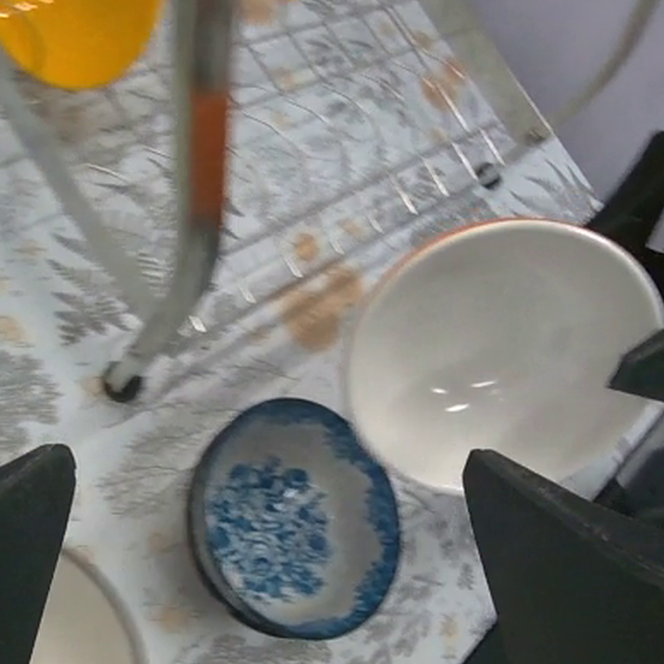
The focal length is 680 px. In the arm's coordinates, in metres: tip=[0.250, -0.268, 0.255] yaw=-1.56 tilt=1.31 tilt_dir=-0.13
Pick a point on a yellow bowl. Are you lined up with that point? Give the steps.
Yellow bowl: pixel (74, 24)
Where the gripper would land if lowered vertically: (67, 575)
Gap right in the picture ≈ -0.046 m
Gap up in the picture ≈ 0.278 m
Picture right, in the arm's axes = (cos(yaw), sin(yaw)) = (cos(-1.56), sin(-1.56)) = (0.011, -1.000)
Picture up, in the arm's axes = (-sin(yaw), cos(yaw)) = (1.000, 0.011)
Move = gap right × picture right + gap up × picture up = -0.046 × (0.011, -1.000) + 0.278 × (1.000, 0.011) = (0.277, 0.049) m
Target = tip + move = (0.250, -0.268) + (0.277, 0.049) = (0.527, -0.219) m
Length of the move = √(0.277² + 0.049²) = 0.281 m
Lined up (within 0.02 m)? 0.281 ≥ 0.02, so no
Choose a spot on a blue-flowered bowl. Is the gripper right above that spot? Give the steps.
Blue-flowered bowl: pixel (293, 510)
Where the gripper would land if lowered vertically: (67, 575)
Gap right in the picture ≈ 0.113 m
Gap up in the picture ≈ 0.040 m
Picture right, in the arm's axes = (cos(yaw), sin(yaw)) = (cos(-1.56), sin(-1.56)) = (0.011, -1.000)
Picture up, in the arm's axes = (-sin(yaw), cos(yaw)) = (1.000, 0.011)
Move = gap right × picture right + gap up × picture up = 0.113 × (0.011, -1.000) + 0.040 × (1.000, 0.011) = (0.041, -0.113) m
Target = tip + move = (0.250, -0.268) + (0.041, -0.113) = (0.291, -0.381) m
Length of the move = √(0.041² + (-0.113)²) = 0.120 m
Lined up (within 0.02 m)? 0.120 ≥ 0.02, so no
